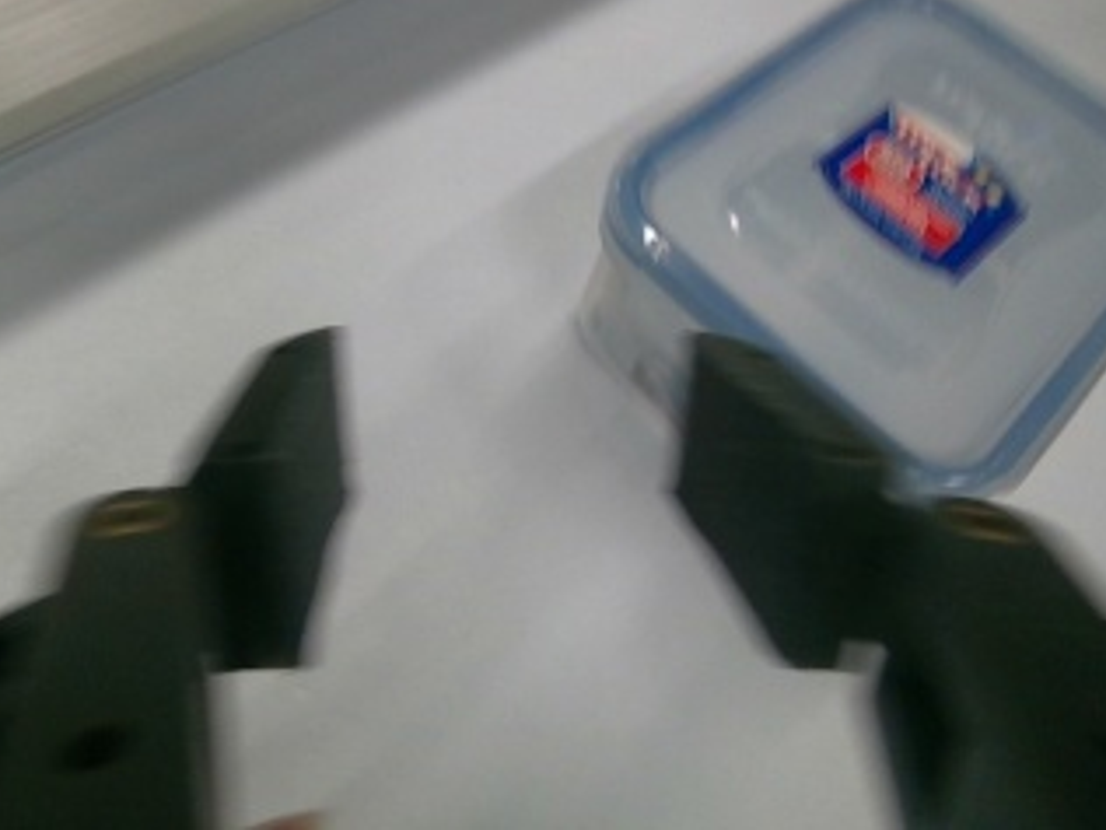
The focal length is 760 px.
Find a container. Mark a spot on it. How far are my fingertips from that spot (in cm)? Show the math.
Where the fingertips would meet: at (495, 377), depth ≈ 10.8 cm
Container: at (901, 229), depth ≈ 14.8 cm
Forward = object depth - fingertip depth = 14.8 - 10.8 = 4.0 cm
Right of the fingertips ≈ 8.1 cm
Down from the fingertips ≈ -3.1 cm
Straight-line distance = √(forward² + right² + down²) = √(4.0² + 8.1² + (-3.1)²) = 9.6 cm
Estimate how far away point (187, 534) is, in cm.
7.3
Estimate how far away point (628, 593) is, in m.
0.17
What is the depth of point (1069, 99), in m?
0.17
